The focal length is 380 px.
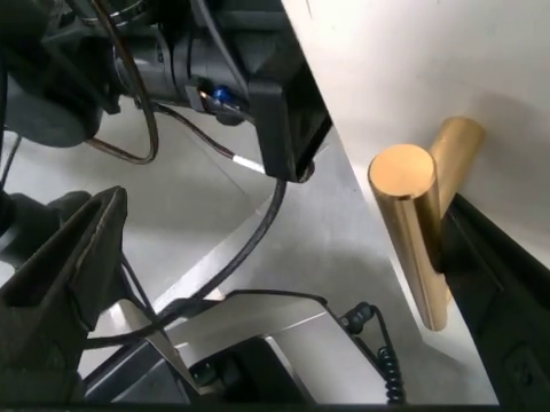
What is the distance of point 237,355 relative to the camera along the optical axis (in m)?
0.63

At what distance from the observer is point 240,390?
2.030ft

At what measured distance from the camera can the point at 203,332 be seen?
0.65m

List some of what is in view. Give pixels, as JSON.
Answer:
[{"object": "gold door handle", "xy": [416, 218]}]

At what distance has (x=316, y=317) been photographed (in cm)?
65.2

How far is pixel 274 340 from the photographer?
65.9 centimetres

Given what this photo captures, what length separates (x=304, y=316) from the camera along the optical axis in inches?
25.70

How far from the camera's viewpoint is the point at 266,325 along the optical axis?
0.65 meters

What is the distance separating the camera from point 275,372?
2.087 feet
